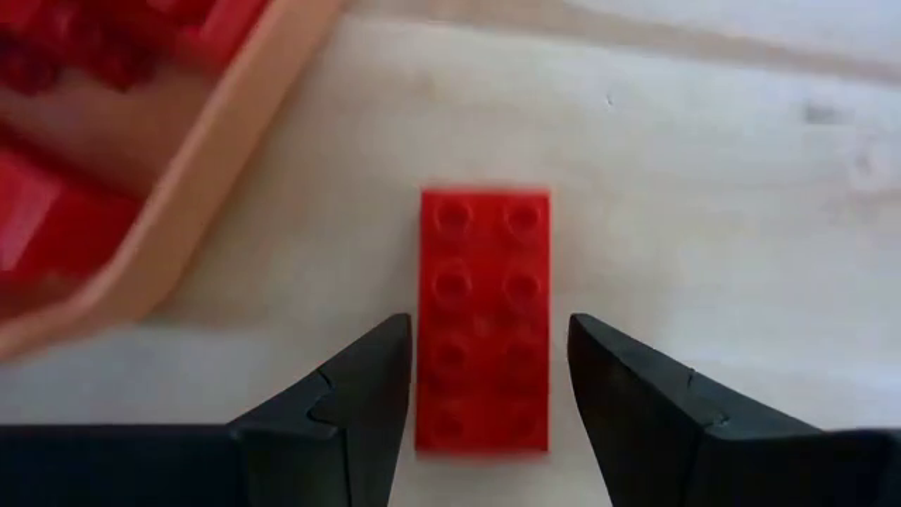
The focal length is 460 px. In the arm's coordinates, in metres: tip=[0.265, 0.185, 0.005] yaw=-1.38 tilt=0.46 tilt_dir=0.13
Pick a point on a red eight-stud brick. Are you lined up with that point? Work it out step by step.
Red eight-stud brick: at (484, 324)
Where the gripper would land: (494, 336)
Error right in the image ≈ -0.002 m
Error up in the image ≈ 0.004 m
Image right, in the arm's axes = (cos(yaw), sin(yaw)) = (cos(-1.38), sin(-1.38)) = (0.190, -0.982)
Image up, in the arm's axes = (-sin(yaw), cos(yaw)) = (0.982, 0.190)
Move = error right × image right + error up × image up = -0.002 × (0.190, -0.982) + 0.004 × (0.982, 0.190) = (0.004, 0.003) m
Target = tip + move = (0.265, 0.185) + (0.004, 0.003) = (0.269, 0.188) m
Distance to move = √(0.004² + 0.003²) = 0.005 m
Lined up (within 0.02 m)? 0.005 < 0.02, so yes
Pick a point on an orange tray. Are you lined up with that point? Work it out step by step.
Orange tray: at (211, 183)
Where the gripper would land: (494, 336)
Error right in the image ≈ -0.068 m
Error up in the image ≈ 0.038 m
Image right, in the arm's axes = (cos(yaw), sin(yaw)) = (cos(-1.38), sin(-1.38)) = (0.190, -0.982)
Image up, in the arm's axes = (-sin(yaw), cos(yaw)) = (0.982, 0.190)
Move = error right × image right + error up × image up = -0.068 × (0.190, -0.982) + 0.038 × (0.982, 0.190) = (0.024, 0.074) m
Target = tip + move = (0.265, 0.185) + (0.024, 0.074) = (0.289, 0.259) m
Distance to move = √(0.024² + 0.074²) = 0.078 m
Lined up (within 0.02 m)? 0.078 ≥ 0.02, so no
